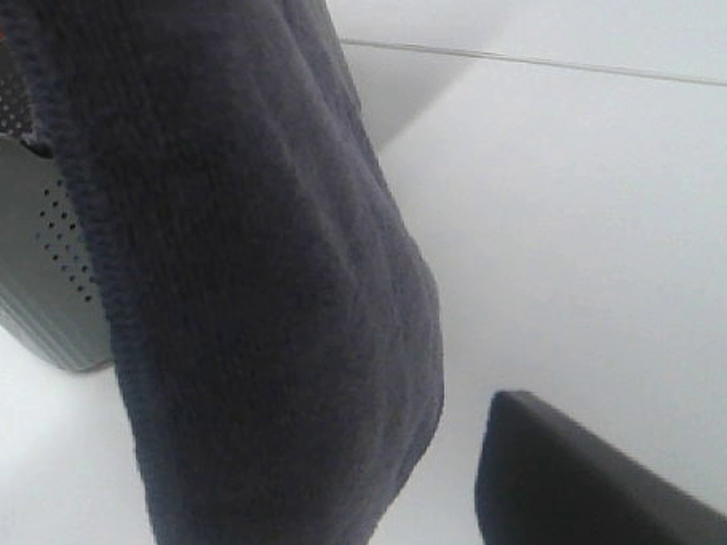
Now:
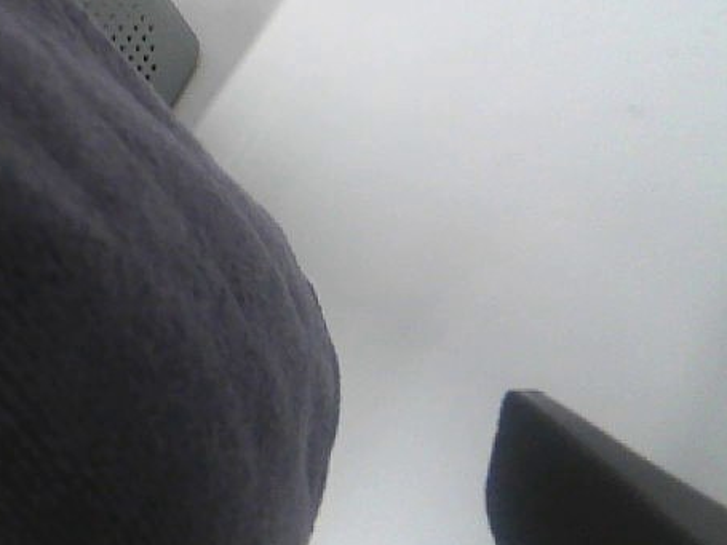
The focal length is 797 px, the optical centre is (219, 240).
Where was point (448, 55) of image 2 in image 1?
[614, 173]
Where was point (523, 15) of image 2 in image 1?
[697, 152]
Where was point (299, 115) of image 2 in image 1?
[452, 196]
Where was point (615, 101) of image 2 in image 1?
out of view
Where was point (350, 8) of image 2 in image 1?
[519, 108]
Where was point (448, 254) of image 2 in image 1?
[587, 361]
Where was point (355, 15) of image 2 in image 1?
[523, 115]
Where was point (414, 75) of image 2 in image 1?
[576, 185]
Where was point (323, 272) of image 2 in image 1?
[456, 349]
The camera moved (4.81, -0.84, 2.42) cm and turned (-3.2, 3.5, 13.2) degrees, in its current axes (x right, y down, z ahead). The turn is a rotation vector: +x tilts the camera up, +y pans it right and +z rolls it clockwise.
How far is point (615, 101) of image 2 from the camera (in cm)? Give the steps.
In image 1: out of view, so can't triangulate
Estimated depth ≈ 33.6 cm
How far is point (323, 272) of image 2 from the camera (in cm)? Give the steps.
In image 1: (456, 349)
Lens distortion: small
Without the rotation = (456, 349) rotated by (3.2, -3.5, -13.2) degrees = (416, 253)
Shift in x = 416 − 323 = 93 px
Pixels from centre = 416 − 219 = 197 px
Depth = (focal length × move right − pixels from centre × move ahead) / shift = (797 × 4.81 − 197 × 2.42) / 93 = (3833.57 − 476.74) / 93 = 3356.83 / 93 = 36.1 cm
